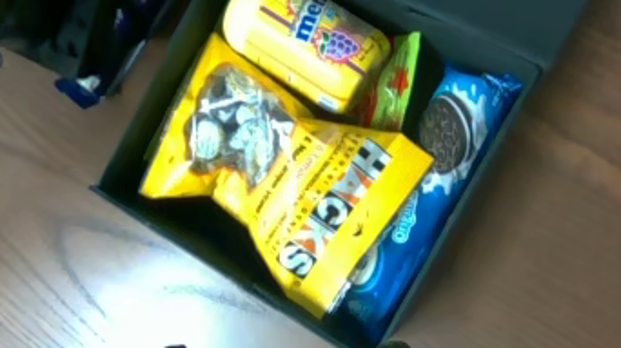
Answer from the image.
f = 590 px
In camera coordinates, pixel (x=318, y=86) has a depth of 34.7 cm.
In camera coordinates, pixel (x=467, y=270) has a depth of 38.3 cm.
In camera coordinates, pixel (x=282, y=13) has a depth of 34.4 cm.
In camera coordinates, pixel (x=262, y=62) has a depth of 35.6 cm.
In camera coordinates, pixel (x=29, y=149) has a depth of 45.7 cm.
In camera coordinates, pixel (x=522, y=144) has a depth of 38.1 cm.
